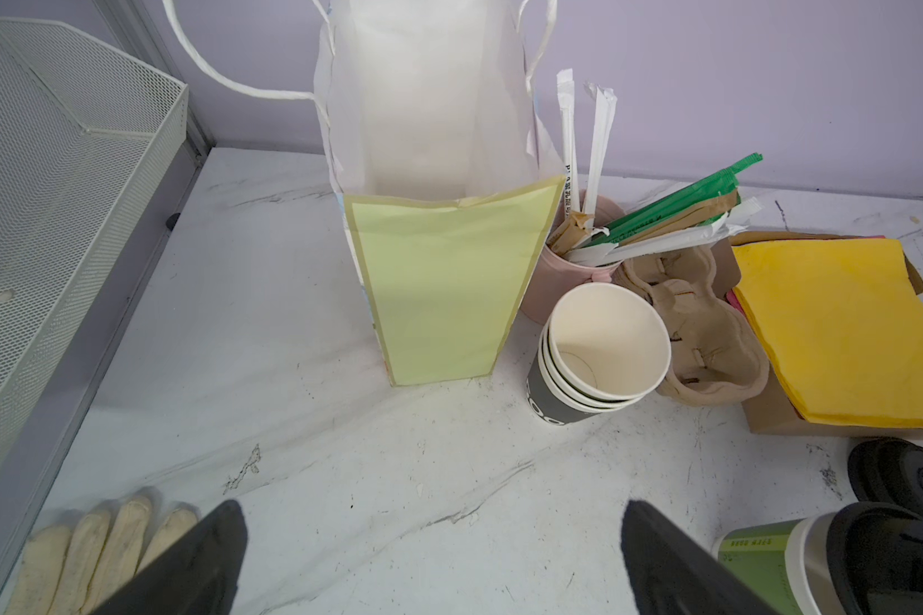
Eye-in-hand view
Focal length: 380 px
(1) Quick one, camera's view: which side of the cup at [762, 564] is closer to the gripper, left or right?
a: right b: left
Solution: b: left
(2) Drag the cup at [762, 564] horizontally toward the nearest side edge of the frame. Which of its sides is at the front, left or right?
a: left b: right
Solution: b: right
